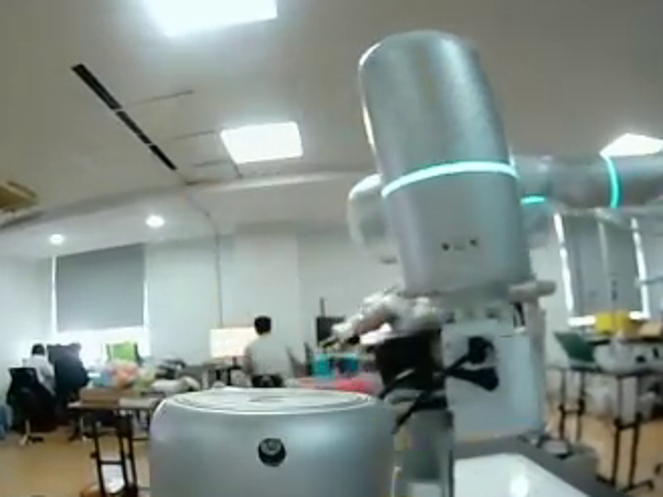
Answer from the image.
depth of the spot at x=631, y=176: 0.65 m
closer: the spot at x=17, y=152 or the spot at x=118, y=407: The spot at x=118, y=407
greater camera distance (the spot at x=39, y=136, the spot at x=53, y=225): The spot at x=53, y=225
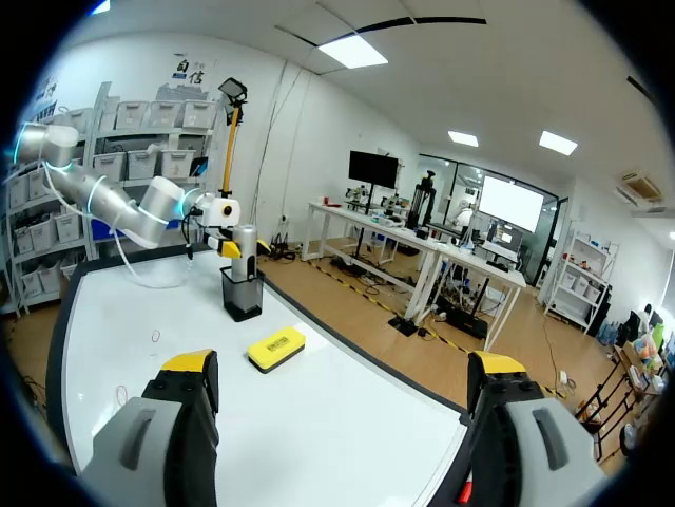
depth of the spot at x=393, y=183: 2.32 m
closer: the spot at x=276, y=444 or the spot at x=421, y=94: The spot at x=276, y=444
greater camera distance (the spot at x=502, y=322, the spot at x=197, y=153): The spot at x=197, y=153
